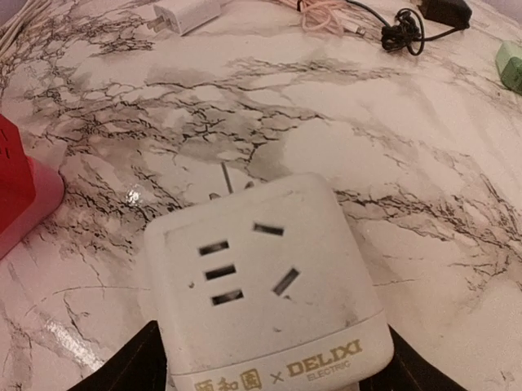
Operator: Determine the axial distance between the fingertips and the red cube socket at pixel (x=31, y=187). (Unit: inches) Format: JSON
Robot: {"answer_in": 1.6}
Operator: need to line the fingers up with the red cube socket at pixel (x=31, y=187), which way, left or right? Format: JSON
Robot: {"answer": "left"}
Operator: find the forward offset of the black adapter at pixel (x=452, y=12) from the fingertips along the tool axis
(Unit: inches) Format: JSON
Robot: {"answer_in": 7.0}
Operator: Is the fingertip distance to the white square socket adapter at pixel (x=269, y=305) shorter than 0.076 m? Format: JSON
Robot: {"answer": true}
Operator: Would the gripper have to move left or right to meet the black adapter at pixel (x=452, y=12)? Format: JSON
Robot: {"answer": "right"}
